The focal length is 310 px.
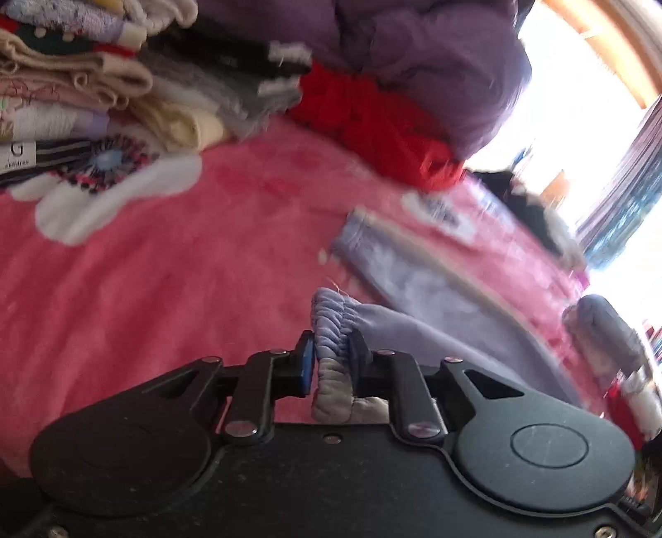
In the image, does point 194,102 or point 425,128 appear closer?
point 194,102

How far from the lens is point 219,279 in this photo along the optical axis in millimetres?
232

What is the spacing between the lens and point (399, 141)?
0.52 metres

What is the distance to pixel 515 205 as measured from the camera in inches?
38.96

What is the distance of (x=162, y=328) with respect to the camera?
18.2 cm

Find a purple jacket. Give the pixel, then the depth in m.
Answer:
(413, 62), 0.465 m

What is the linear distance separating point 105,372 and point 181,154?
244 millimetres

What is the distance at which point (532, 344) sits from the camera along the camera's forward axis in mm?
401

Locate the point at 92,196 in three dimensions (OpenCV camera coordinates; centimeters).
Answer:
(-21.4, -6.2, 20.7)

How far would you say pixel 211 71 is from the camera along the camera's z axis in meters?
0.30

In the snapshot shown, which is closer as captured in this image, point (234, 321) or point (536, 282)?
point (234, 321)

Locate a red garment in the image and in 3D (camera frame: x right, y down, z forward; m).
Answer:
(372,120), at (0.072, -0.266, 0.512)

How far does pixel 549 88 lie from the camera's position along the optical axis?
7.343 feet

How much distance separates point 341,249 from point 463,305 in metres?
0.18

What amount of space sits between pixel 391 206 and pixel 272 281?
11.01 inches

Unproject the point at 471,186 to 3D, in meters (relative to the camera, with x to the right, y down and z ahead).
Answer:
(0.450, -0.259, 0.904)

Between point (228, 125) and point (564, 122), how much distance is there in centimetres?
359.2

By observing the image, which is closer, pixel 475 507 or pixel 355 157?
pixel 475 507

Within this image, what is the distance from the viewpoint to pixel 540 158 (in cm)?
271.9

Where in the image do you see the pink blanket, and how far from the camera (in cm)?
(165,289), 20.0 cm

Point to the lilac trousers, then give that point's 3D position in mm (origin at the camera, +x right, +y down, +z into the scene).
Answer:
(418,289), at (100, 27, 351)
